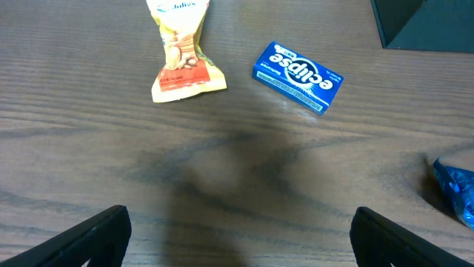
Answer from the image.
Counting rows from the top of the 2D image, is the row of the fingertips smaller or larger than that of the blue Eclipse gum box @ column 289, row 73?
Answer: larger
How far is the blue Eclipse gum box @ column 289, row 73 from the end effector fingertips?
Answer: 6.1 inches
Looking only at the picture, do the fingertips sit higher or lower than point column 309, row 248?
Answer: higher
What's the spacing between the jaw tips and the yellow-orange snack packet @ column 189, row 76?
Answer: 5.8 inches
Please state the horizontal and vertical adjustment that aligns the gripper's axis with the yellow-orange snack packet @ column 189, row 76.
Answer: left by 1.7 inches, then up by 1.0 inches
